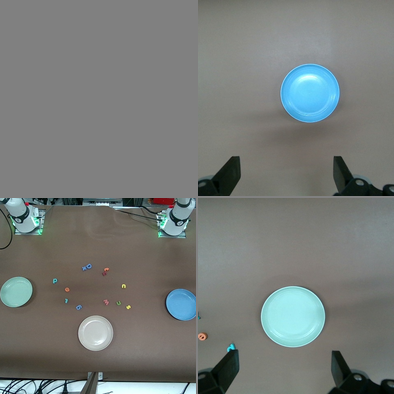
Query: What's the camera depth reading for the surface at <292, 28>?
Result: about 52.3 cm
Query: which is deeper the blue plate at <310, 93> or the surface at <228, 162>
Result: the blue plate at <310, 93>
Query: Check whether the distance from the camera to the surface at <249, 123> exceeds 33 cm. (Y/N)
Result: Y
